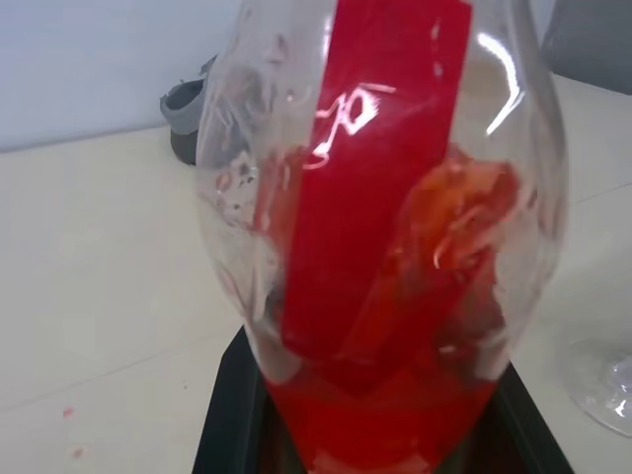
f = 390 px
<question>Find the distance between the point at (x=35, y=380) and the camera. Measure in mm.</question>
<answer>About 243 millimeters.</answer>
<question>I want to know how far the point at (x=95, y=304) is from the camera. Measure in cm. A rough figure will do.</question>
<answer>About 29 centimeters.</answer>
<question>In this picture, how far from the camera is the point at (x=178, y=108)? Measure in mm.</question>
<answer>About 465 millimeters.</answer>
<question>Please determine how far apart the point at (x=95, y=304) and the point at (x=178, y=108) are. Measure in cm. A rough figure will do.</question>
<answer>About 27 centimeters.</answer>
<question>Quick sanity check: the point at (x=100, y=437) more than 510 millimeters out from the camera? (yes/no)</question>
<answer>No.</answer>
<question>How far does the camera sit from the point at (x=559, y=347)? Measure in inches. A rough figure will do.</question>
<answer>About 10 inches.</answer>
